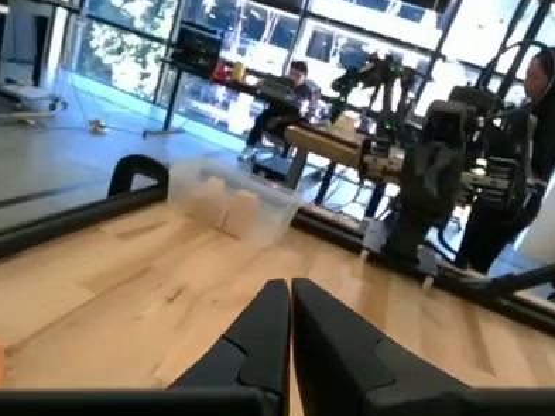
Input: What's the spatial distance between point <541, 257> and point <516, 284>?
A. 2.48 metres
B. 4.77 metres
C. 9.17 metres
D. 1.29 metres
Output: B
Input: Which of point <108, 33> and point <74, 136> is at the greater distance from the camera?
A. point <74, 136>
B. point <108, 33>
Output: B
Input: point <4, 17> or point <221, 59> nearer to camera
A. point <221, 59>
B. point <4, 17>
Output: B
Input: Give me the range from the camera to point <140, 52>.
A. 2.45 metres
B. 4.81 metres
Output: B
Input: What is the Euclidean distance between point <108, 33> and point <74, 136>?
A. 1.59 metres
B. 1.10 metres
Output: A
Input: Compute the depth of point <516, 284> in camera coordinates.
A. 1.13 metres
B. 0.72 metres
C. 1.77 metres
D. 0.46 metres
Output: B
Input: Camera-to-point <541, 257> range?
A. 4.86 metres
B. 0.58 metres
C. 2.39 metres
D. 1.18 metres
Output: A
